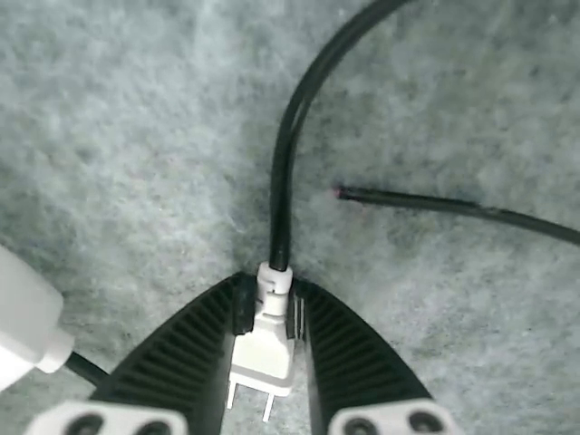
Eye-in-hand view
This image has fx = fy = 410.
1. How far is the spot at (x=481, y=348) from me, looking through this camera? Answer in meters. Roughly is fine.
Close to 0.13 m.
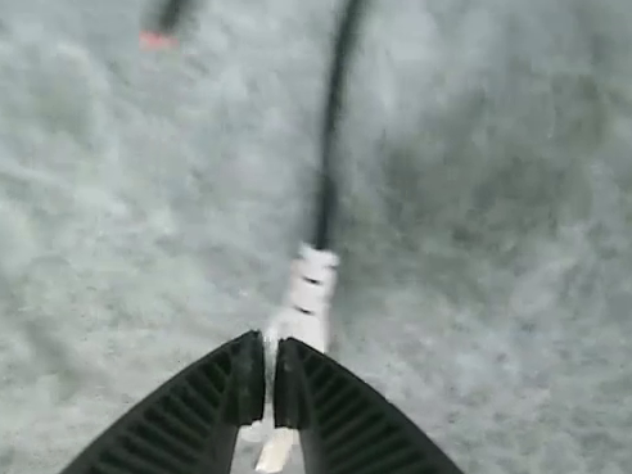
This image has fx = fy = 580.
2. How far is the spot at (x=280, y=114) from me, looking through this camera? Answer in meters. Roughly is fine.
Close to 0.13 m.
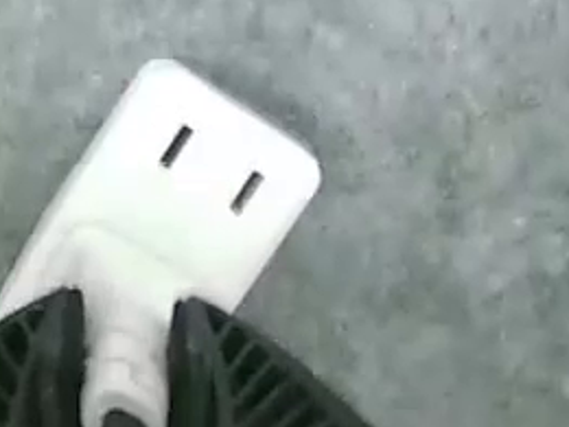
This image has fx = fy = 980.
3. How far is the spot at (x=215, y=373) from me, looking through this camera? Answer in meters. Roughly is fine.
Close to 0.11 m.
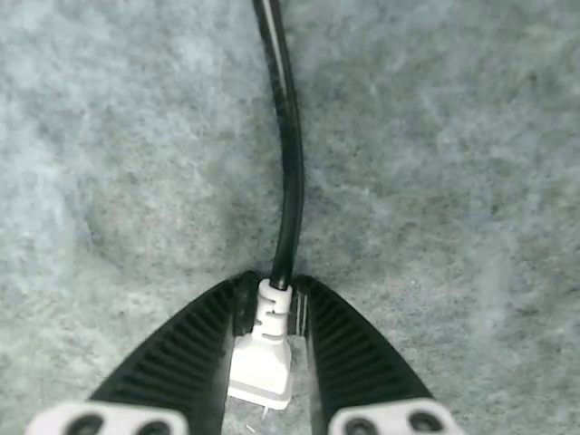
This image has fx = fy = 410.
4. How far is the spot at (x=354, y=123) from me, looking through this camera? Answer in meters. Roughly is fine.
Close to 0.10 m.
